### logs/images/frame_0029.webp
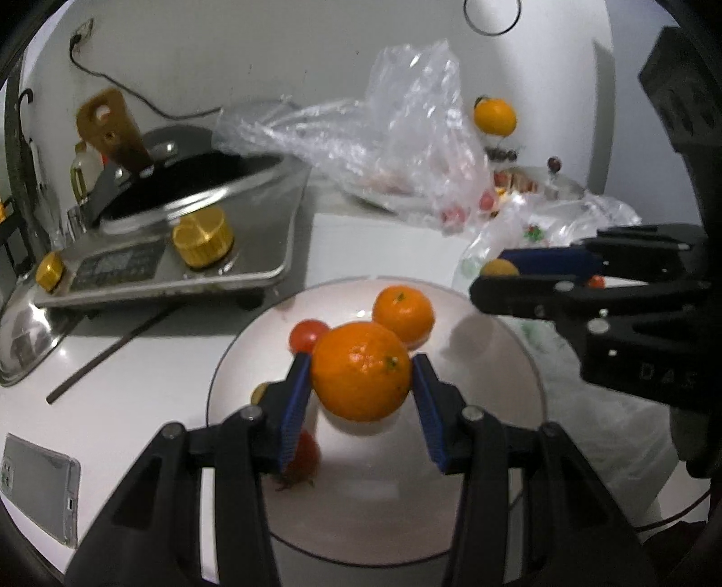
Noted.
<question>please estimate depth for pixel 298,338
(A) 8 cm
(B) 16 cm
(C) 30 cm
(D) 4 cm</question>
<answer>B</answer>
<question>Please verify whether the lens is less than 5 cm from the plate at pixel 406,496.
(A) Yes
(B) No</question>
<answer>B</answer>
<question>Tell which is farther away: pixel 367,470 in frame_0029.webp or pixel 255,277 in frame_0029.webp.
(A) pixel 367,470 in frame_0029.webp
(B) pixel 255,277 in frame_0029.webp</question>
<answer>B</answer>
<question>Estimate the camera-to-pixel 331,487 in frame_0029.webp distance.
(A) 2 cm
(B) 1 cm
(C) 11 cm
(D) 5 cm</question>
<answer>C</answer>
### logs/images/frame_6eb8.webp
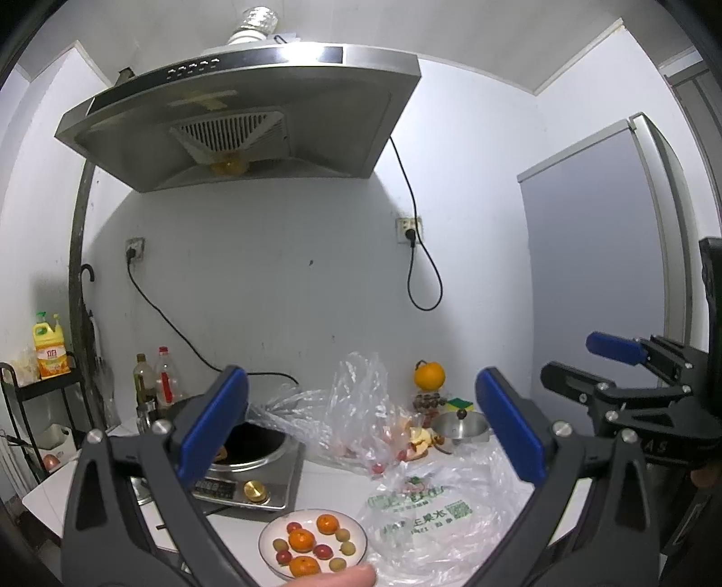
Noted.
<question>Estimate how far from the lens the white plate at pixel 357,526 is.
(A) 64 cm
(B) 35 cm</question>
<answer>B</answer>
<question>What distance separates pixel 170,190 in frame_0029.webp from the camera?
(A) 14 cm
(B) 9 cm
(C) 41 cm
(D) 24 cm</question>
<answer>D</answer>
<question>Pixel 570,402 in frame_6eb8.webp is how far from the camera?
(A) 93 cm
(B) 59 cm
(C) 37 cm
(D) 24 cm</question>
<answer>B</answer>
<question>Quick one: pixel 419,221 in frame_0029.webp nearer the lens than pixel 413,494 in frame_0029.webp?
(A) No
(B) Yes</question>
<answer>A</answer>
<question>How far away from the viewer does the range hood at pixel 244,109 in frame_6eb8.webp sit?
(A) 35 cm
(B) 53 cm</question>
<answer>B</answer>
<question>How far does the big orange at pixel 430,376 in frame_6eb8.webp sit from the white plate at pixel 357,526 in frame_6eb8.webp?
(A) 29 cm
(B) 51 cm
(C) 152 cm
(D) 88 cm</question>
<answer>B</answer>
